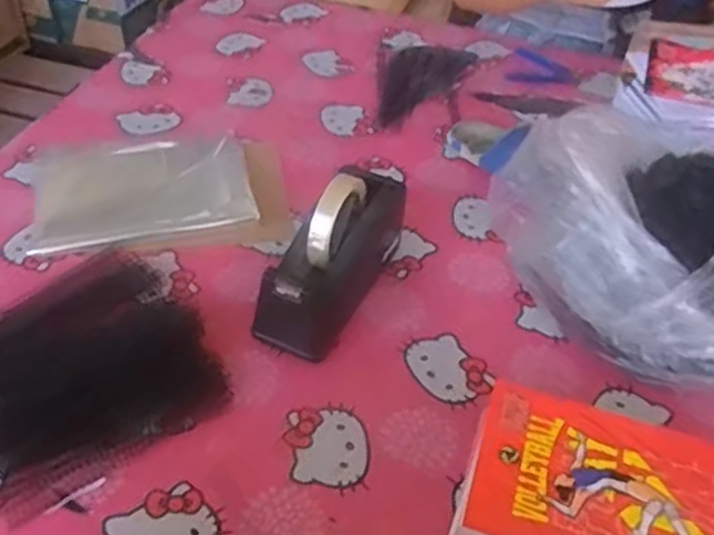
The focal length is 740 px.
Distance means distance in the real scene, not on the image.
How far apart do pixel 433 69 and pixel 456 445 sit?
706mm

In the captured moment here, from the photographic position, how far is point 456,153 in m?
1.012

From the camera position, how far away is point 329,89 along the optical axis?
3.706ft

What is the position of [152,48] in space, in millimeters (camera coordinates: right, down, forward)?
(-327, -351, 1177)

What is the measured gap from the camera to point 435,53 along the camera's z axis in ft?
4.061

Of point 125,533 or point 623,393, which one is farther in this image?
point 623,393

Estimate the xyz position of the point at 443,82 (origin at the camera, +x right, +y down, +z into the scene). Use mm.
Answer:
(134, -286, 1157)

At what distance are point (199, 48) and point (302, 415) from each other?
2.436ft

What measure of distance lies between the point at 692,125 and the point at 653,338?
0.283 m

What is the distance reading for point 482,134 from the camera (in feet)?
3.361

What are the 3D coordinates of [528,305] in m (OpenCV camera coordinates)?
(0.185, 0.042, 0.810)

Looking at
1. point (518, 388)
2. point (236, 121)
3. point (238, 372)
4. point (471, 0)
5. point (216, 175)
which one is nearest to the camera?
point (518, 388)

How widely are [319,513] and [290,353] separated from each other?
17.2cm

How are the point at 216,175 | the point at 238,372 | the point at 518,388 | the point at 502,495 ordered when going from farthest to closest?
the point at 216,175 → the point at 238,372 → the point at 518,388 → the point at 502,495

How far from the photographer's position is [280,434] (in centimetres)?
66.8

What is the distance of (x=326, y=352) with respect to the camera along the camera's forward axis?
0.731m

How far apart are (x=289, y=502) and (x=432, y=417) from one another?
0.511 ft

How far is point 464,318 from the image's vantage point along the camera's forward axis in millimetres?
792

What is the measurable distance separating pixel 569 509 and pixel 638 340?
0.614 ft

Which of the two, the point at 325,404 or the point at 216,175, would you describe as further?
the point at 216,175

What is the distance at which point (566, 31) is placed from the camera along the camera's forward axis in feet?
4.231

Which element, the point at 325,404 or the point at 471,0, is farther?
the point at 471,0

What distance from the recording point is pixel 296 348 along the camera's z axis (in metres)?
0.724
